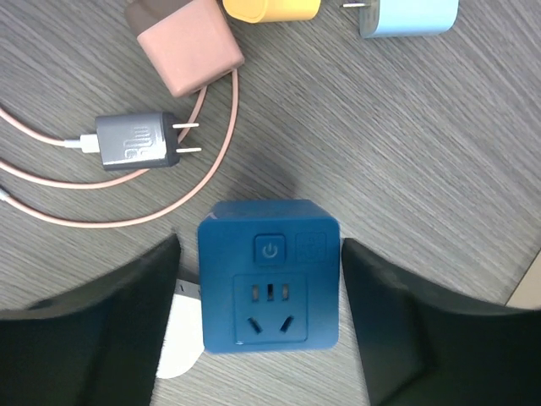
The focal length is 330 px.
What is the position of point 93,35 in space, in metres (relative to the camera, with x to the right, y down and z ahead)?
(-0.093, -0.088, 0.172)

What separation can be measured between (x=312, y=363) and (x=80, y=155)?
0.702 feet

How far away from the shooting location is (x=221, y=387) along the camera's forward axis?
247 millimetres

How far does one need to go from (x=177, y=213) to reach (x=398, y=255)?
15.4cm

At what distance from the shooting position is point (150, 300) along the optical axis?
111 mm

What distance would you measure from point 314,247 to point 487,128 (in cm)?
17.1

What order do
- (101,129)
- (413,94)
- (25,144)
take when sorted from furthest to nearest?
1. (413,94)
2. (25,144)
3. (101,129)

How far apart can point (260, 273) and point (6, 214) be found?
0.548ft

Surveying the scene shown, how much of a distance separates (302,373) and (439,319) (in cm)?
21.1

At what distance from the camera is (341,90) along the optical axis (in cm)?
19.7

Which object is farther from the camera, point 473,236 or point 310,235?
point 473,236

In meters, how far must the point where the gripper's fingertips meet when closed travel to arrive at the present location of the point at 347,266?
0.04

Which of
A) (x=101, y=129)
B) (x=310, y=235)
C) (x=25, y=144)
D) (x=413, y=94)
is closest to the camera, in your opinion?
(x=310, y=235)

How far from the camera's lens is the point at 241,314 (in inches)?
4.80

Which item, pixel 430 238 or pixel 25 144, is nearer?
pixel 25 144

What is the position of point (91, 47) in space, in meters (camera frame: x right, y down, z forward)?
(-0.095, -0.083, 0.173)

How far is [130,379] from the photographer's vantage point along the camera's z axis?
3.70 inches

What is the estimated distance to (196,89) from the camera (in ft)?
0.55

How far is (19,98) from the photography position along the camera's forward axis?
0.575ft

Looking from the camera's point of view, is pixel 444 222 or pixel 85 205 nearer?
pixel 85 205

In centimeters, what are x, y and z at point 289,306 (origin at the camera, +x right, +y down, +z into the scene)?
(0.7, 3.8, 12.3)

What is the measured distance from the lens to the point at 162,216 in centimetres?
20.4

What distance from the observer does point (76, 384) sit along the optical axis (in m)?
0.07

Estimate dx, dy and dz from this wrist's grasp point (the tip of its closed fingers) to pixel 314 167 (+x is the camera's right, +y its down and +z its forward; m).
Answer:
(0.030, -0.041, 0.059)

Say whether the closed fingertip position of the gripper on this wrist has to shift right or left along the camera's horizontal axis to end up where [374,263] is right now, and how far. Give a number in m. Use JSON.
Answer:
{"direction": "right", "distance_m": 0.039}

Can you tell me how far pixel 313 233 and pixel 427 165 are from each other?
13.6 centimetres

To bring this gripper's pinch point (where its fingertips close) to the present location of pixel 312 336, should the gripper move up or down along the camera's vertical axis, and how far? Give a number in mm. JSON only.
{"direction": "down", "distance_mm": 32}
